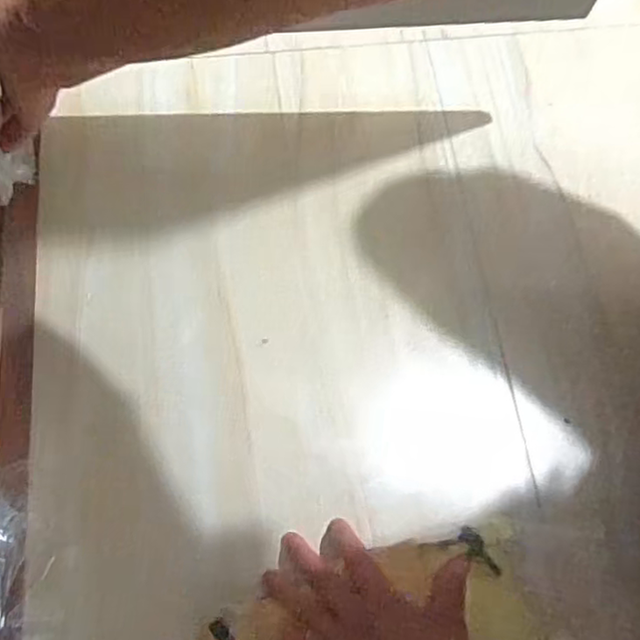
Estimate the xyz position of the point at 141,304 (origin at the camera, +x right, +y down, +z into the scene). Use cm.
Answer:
(-16.0, -1.4, 54.6)

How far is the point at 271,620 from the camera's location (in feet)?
1.438

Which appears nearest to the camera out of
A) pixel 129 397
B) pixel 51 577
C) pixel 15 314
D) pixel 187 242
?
pixel 51 577

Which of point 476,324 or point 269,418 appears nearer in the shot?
point 269,418

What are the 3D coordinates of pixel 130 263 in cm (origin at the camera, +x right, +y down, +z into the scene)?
(-17.1, -5.0, 55.2)

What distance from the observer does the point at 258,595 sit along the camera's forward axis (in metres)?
0.449

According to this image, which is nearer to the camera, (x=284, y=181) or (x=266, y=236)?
(x=266, y=236)

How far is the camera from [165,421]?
510 mm

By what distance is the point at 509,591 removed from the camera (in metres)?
0.471

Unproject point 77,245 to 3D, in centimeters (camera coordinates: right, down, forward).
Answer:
(-21.6, -6.7, 54.0)

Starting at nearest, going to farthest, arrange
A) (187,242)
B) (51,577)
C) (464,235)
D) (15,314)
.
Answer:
(51,577) → (15,314) → (187,242) → (464,235)

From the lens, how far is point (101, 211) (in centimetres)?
65.7

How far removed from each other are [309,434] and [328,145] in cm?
32.4

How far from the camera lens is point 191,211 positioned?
0.694 metres

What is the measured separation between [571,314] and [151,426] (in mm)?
393

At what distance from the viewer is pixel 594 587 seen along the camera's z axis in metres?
0.478

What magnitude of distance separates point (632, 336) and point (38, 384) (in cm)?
51.9

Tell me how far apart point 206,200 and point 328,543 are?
1.289ft

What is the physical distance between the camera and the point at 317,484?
51.0cm

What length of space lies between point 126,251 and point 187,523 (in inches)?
9.73

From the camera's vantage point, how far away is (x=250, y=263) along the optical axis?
1.910ft

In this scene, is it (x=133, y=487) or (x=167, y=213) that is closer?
(x=133, y=487)

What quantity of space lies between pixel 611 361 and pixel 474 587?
253 mm
